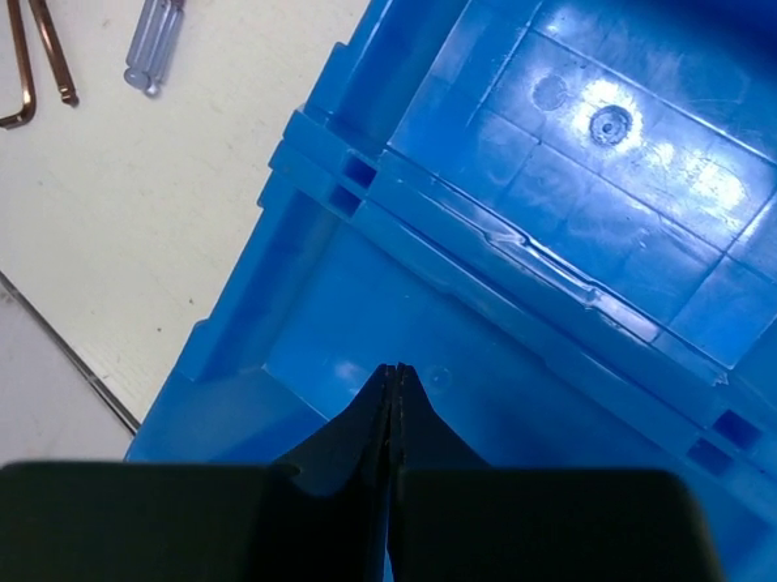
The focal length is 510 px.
> How far am I from the brown L-shaped hex key, measured at the fingertips in m?
About 0.375 m.
> How much more must the gripper move forward for its fingers to be level with the blue bin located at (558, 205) in m?
About 0.120 m.
> lateral offset of the blue bin from the gripper fingers in m?
0.074 m right.
